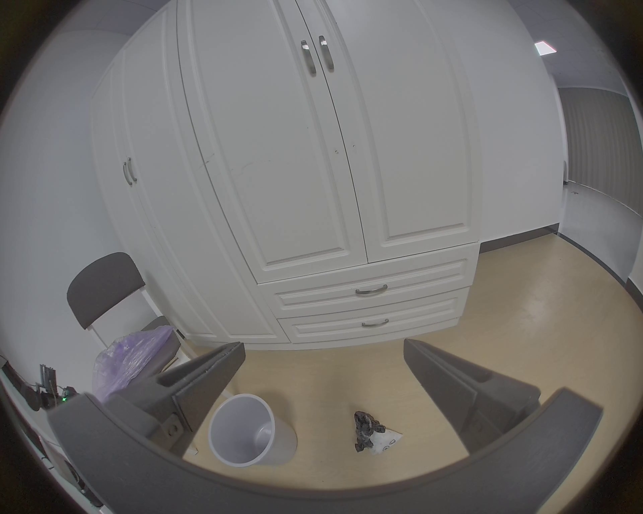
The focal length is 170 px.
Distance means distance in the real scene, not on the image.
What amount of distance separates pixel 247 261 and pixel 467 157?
29.71 inches

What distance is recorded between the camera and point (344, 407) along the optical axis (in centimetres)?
52.6

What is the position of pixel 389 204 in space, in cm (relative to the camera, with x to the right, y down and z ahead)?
(18.8, -14.4, 44.5)

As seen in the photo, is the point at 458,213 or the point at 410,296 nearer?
the point at 458,213

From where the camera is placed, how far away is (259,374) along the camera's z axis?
73.2 centimetres

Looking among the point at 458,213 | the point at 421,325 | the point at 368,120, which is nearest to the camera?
the point at 368,120

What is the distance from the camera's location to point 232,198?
469mm

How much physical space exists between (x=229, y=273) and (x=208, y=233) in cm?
16.8

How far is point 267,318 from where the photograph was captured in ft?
2.313

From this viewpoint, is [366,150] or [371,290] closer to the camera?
[366,150]

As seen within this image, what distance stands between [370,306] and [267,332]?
491mm

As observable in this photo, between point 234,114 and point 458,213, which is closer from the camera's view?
point 234,114

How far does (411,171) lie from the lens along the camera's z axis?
1.301 ft

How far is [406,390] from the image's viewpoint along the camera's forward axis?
51.4 centimetres

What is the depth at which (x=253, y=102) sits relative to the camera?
1.109 ft

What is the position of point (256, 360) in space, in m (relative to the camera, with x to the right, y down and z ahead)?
(-0.345, 0.548, 0.816)

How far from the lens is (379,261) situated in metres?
0.529

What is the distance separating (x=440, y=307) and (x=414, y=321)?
12.3cm

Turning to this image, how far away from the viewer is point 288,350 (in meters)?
0.830

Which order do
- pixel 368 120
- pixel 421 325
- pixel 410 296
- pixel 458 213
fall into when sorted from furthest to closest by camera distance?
pixel 421 325, pixel 410 296, pixel 458 213, pixel 368 120

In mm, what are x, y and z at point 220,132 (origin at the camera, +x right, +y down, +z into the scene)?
(-282, -349, 377)

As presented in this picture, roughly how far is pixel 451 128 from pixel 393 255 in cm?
40.5

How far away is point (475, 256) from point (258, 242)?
2.411ft
